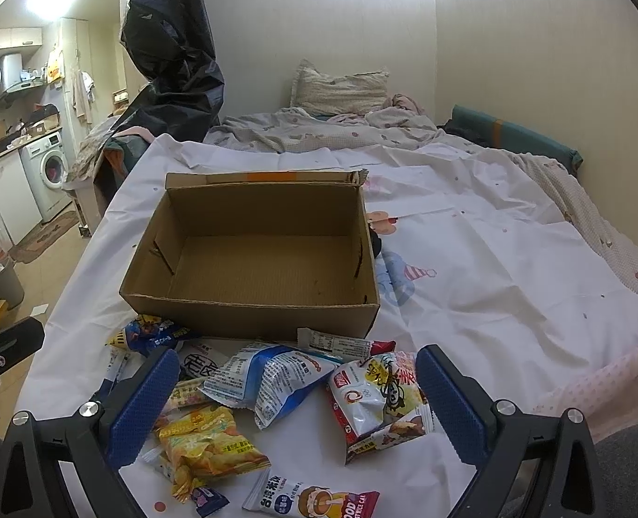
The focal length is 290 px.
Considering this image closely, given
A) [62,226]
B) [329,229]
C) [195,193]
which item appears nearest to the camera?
[195,193]

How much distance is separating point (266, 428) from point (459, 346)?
23.9 centimetres

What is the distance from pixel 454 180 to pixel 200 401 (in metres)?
0.795

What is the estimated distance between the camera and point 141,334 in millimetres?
273

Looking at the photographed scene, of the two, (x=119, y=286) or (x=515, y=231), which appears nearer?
(x=119, y=286)

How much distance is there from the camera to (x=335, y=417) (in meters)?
0.249

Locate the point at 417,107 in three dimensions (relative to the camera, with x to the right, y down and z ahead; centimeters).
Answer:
(58.6, -87.5, 144.1)

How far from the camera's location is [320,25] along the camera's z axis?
4.295 feet

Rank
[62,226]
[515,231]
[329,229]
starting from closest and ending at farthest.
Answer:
[329,229], [515,231], [62,226]

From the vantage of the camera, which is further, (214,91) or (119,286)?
(214,91)

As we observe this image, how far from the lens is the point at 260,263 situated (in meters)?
0.415

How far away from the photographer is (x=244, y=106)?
152.5cm

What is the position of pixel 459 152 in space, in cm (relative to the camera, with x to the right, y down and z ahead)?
(51.1, -38.5, 90.3)

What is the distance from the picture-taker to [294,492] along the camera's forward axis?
0.181m

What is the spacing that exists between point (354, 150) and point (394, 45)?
112.4 centimetres

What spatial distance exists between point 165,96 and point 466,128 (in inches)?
55.19

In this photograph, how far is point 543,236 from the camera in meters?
0.495

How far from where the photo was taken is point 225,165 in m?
0.798

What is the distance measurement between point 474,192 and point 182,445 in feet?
2.717

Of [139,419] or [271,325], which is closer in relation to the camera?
[139,419]

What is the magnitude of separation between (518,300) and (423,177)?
492 mm

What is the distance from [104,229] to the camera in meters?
0.461

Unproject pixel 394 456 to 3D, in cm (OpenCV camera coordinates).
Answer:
(7.3, 17.9, 21.1)
